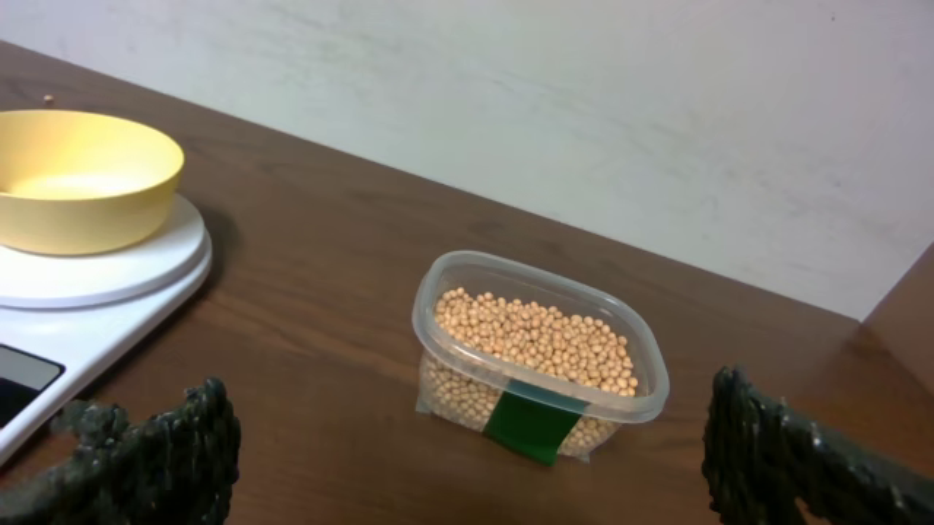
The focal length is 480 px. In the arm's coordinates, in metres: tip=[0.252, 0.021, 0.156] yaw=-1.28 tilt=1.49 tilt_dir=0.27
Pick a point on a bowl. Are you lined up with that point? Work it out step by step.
Bowl: pixel (89, 165)
Going straight down, the gripper lands: below the picture
Offset right in the picture ~ -0.243 m
Offset up in the picture ~ 0.248 m
Picture right, in the arm's axes = (cos(yaw), sin(yaw)) = (cos(-1.28), sin(-1.28)) = (0.287, -0.958)
Picture up, in the arm's axes = (-sin(yaw), cos(yaw)) = (0.958, 0.287)
Move = offset right * picture right + offset up * picture up = -0.243 * (0.287, -0.958) + 0.248 * (0.958, 0.287) = (0.168, 0.304) m
Target = tip + move = (0.252, 0.021) + (0.168, 0.304) = (0.420, 0.325) m
Distance to move = sqrt(0.168**2 + 0.304**2) = 0.347 m
Lined up (within 0.02 m)? 0.347 >= 0.02, so no
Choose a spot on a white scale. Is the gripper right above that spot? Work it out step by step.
White scale: pixel (82, 304)
Going straight down, the gripper lands: below the picture
Offset right in the picture ~ -0.186 m
Offset up in the picture ~ 0.151 m
Picture right, in the arm's axes = (cos(yaw), sin(yaw)) = (cos(-1.28), sin(-1.28)) = (0.287, -0.958)
Picture up, in the arm's axes = (-sin(yaw), cos(yaw)) = (0.958, 0.287)
Move = offset right * picture right + offset up * picture up = -0.186 * (0.287, -0.958) + 0.151 * (0.958, 0.287) = (0.091, 0.222) m
Target = tip + move = (0.252, 0.021) + (0.091, 0.222) = (0.343, 0.243) m
Distance to move = sqrt(0.091**2 + 0.222**2) = 0.240 m
Lined up (within 0.02 m)? 0.240 >= 0.02, so no
